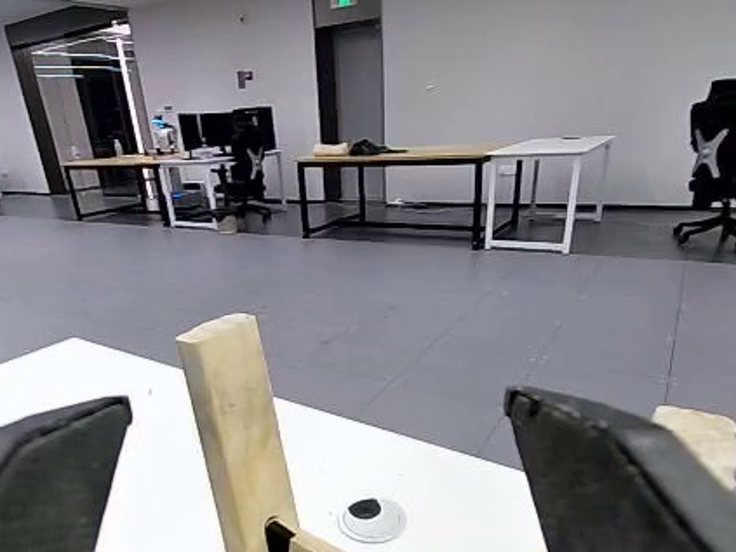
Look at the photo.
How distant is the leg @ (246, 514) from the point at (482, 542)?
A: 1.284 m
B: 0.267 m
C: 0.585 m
B
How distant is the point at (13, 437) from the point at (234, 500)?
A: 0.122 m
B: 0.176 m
A
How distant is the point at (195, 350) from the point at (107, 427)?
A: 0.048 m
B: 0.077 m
B
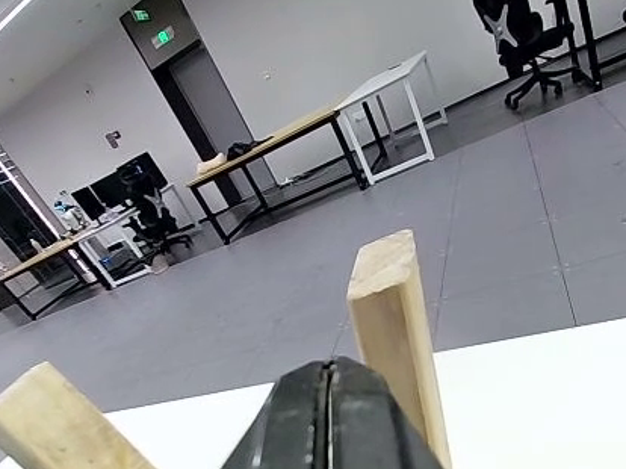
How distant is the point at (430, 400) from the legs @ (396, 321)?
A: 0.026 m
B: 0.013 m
A
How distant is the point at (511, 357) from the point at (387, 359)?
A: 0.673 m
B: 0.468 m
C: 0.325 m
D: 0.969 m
C
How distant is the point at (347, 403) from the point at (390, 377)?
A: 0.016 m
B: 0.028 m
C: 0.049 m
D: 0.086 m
C
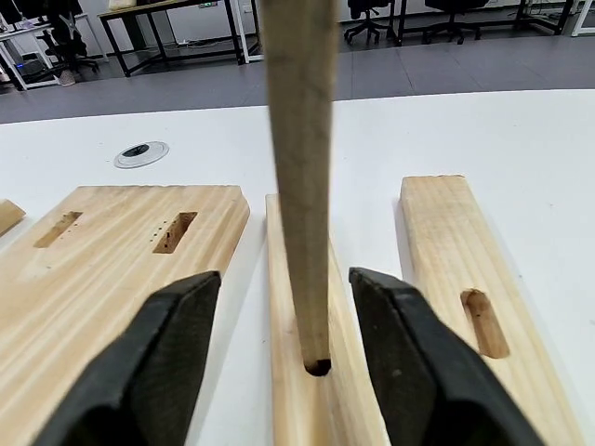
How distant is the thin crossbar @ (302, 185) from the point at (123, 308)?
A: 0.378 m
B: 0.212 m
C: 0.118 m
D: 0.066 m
C
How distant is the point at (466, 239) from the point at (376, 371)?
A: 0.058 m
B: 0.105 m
B
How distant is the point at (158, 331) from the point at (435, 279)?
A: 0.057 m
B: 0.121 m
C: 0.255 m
B
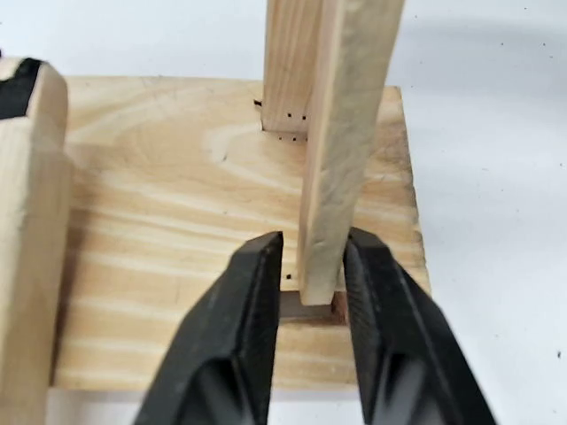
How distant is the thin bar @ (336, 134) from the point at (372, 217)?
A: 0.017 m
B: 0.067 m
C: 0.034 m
B
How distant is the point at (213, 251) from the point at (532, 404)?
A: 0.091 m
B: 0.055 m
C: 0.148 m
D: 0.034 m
C
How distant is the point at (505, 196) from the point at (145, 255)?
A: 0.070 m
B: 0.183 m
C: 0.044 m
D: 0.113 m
B
